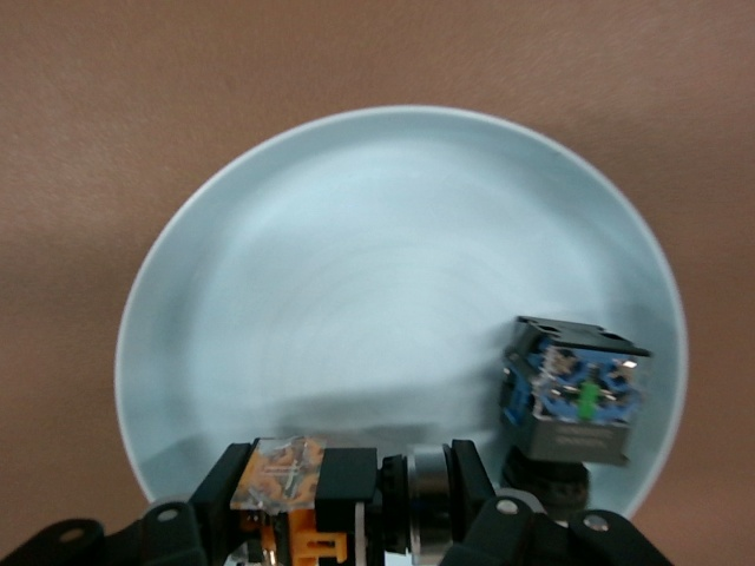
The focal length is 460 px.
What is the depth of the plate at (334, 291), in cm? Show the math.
Actual size ≈ 17.2 cm
Edge pixels: (128, 298), (681, 315)
Size in pixels = √((681 - 128)² + (315 - 298)²) = 553 px
Depth = focal length × actual size / size in pixels = 460 × 17.2 / 553 = 14.3 cm
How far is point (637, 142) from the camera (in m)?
0.15
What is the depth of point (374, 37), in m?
0.14
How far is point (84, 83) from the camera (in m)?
0.14
